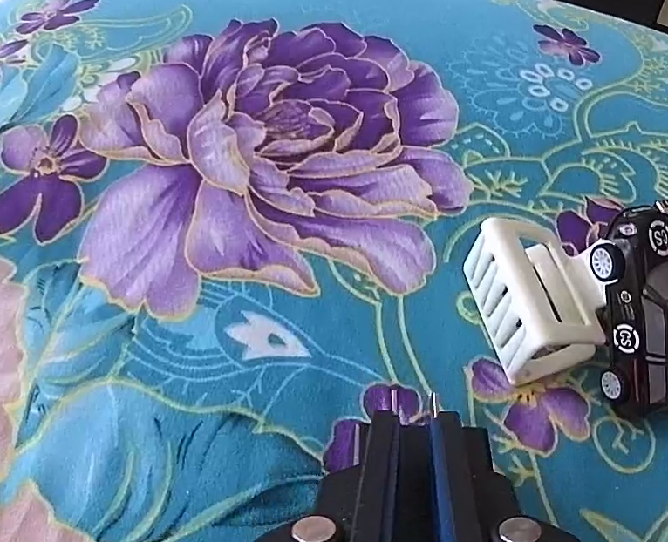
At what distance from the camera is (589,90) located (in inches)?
10.83

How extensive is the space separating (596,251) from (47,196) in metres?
0.232

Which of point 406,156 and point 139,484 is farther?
point 406,156

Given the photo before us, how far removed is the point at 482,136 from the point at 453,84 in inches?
1.74

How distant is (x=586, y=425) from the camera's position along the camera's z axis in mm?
164

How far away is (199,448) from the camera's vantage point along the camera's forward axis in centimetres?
15.9

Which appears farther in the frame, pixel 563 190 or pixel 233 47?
pixel 233 47

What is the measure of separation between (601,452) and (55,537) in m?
0.183

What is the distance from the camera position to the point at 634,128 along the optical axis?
0.259 meters

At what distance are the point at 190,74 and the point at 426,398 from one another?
8.57 inches

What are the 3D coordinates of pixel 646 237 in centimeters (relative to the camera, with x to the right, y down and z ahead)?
(9.9, -1.1, 14.9)

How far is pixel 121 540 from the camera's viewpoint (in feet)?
0.456

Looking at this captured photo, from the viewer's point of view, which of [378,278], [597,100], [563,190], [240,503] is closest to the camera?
[240,503]

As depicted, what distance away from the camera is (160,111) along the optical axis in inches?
10.15

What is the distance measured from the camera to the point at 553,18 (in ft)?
1.051

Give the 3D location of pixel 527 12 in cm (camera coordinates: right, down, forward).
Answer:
(12.9, -18.2, 32.4)

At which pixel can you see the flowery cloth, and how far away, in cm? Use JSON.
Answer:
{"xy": [139, 280], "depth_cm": 19.8}

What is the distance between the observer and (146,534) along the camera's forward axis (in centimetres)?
14.1
